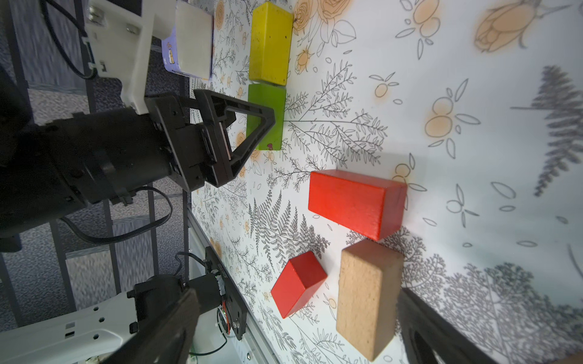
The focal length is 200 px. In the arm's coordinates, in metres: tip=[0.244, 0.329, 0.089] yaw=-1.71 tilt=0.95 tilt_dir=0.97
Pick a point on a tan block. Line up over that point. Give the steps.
Tan block: at (367, 299)
Where the gripper would land: (359, 265)
Gap right in the picture: about 0.005 m
Gap up in the picture: about -0.017 m
Picture right, in the arm's axes = (cos(yaw), sin(yaw)) = (cos(-1.71), sin(-1.71)) = (-0.139, -0.990)
Picture up, in the arm's axes = (-sin(yaw), cos(yaw)) = (0.990, -0.139)
Move = gap right * picture right + gap up * picture up = 0.005 * (-0.139, -0.990) + (-0.017) * (0.990, -0.139) = (-0.018, -0.003) m
New position = tip + move = (0.244, 0.329) + (-0.018, -0.003) = (0.226, 0.326) m
Length of the move = sqrt((-0.018)^2 + (-0.003)^2) = 0.018 m
Lined up already (within 0.02 m)? 0.018 < 0.02, so yes
